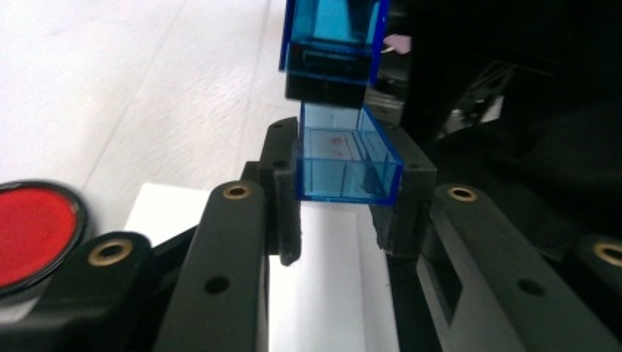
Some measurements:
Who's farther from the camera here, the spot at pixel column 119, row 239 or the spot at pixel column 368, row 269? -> The spot at pixel column 368, row 269.
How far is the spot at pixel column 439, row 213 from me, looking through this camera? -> 7.8 cm.
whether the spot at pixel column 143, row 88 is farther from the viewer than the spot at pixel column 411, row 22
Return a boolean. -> False
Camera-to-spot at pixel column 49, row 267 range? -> 15.8 cm.
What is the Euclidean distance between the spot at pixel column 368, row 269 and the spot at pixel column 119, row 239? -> 17.2 cm.
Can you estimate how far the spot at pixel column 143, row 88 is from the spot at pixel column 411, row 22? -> 25.8 cm.
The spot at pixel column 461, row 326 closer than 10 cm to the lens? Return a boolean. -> True
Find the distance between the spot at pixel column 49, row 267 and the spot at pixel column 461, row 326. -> 18.7 cm.
